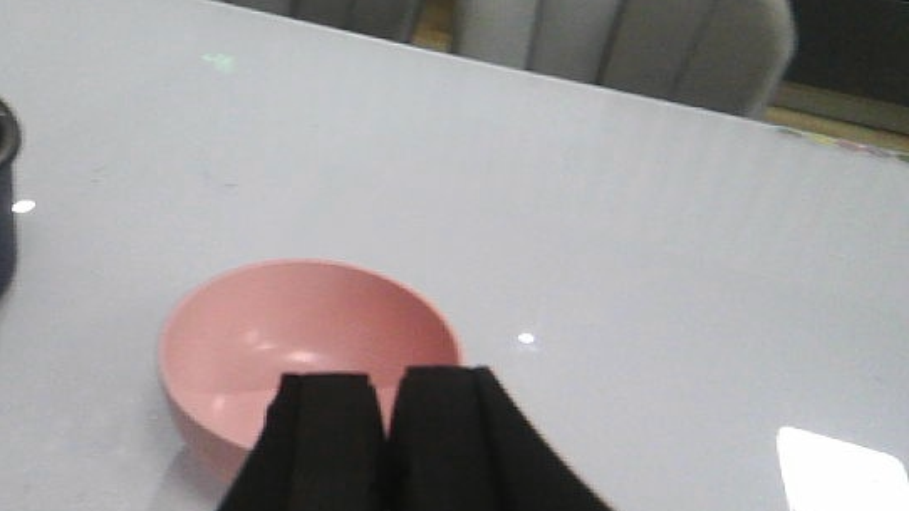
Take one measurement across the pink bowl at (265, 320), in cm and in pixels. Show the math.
Actual span ≈ 13.0 cm
Edges: (163, 377), (436, 311)
Span in pixels = √((436 - 163)² + (377 - 311)²) = 281 px
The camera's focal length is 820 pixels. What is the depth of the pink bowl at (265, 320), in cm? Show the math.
Depth = focal length · actual span / span in pixels = 820 · 13.0 / 281 = 37.9 cm
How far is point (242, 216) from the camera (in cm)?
56.6
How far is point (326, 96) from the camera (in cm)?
76.6
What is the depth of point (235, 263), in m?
0.518
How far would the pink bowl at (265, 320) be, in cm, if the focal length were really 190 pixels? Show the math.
Depth = focal length · actual span / span in pixels = 190 · 13.0 / 281 = 8.8 cm
